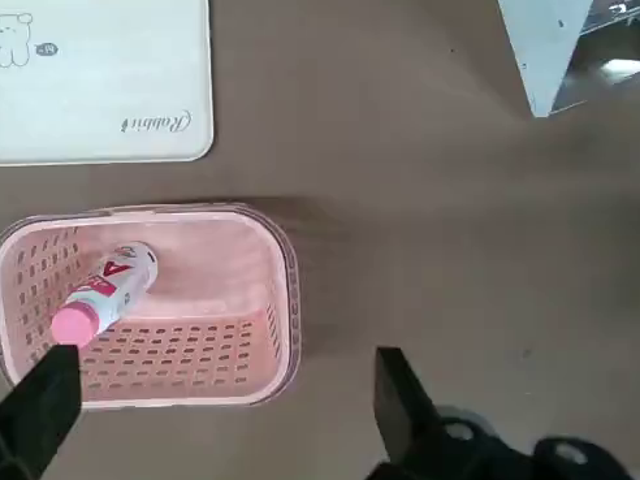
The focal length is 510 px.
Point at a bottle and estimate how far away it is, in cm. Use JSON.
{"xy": [106, 293], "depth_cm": 49.6}
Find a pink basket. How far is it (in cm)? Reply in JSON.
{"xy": [284, 302], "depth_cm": 47.0}
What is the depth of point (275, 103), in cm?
61.7
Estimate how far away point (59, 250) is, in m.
0.592
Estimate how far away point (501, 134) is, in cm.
61.2
